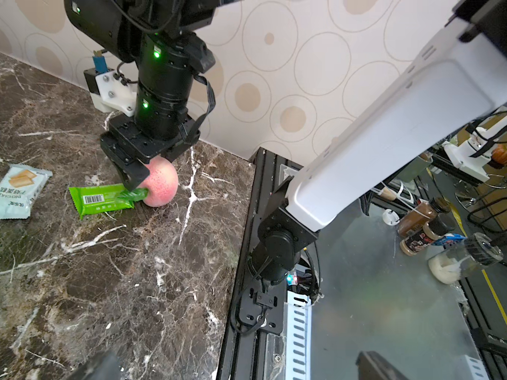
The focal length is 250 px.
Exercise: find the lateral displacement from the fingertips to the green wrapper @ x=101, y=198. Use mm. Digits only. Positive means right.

-203

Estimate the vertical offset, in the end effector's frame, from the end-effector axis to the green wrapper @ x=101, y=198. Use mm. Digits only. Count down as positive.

55

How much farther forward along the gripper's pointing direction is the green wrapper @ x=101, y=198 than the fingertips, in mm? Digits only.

288

